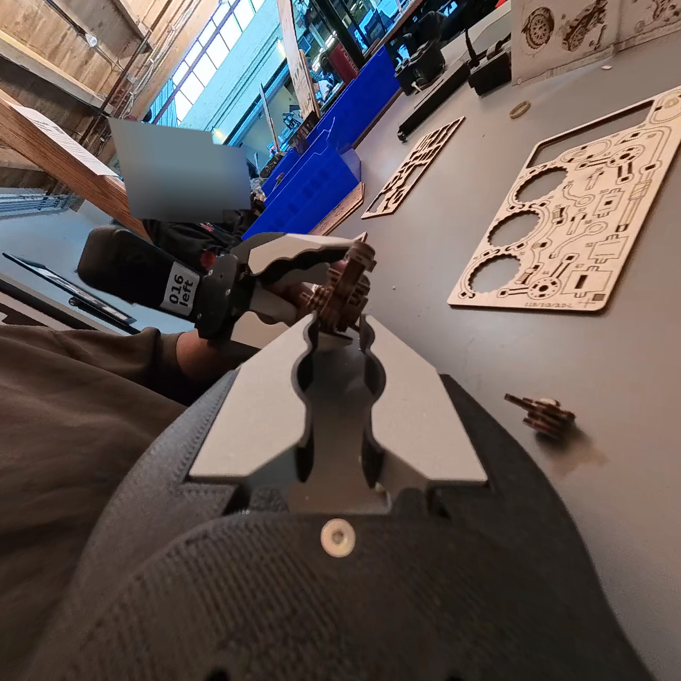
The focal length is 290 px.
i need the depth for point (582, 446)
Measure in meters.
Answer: 0.116
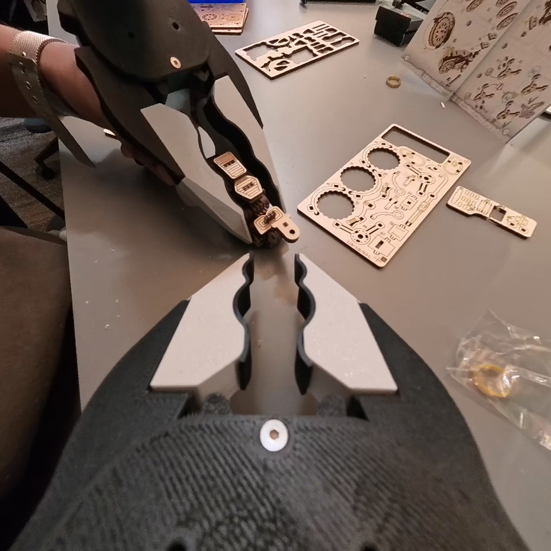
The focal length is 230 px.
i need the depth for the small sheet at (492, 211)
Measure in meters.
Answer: 0.207
